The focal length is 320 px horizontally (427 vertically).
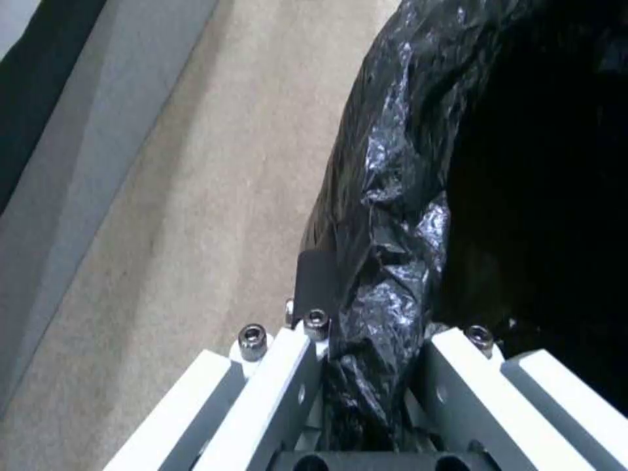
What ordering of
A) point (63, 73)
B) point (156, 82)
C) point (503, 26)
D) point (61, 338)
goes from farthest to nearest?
point (156, 82)
point (61, 338)
point (63, 73)
point (503, 26)

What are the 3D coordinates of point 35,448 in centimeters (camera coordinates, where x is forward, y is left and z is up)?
(42.2, 37.3, -20.8)

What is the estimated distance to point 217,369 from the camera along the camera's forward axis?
0.083m

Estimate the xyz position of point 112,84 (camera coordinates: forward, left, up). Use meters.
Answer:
(0.488, 0.314, 0.179)

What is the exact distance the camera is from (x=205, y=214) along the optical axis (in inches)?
20.58

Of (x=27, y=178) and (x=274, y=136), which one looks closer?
(x=27, y=178)

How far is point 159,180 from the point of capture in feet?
1.816

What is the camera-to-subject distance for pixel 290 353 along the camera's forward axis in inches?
3.34

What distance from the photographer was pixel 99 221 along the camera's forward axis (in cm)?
52.6

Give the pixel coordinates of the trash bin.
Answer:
(418, 216)

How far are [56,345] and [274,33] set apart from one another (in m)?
0.555

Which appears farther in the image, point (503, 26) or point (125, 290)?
point (125, 290)

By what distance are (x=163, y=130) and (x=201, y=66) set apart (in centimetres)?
13.1

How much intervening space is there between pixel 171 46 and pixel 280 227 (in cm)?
34.6

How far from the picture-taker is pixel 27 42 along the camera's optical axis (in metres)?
0.302

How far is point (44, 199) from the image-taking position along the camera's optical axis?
425 millimetres

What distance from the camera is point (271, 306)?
1.514 feet

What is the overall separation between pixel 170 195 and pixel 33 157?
0.590 ft
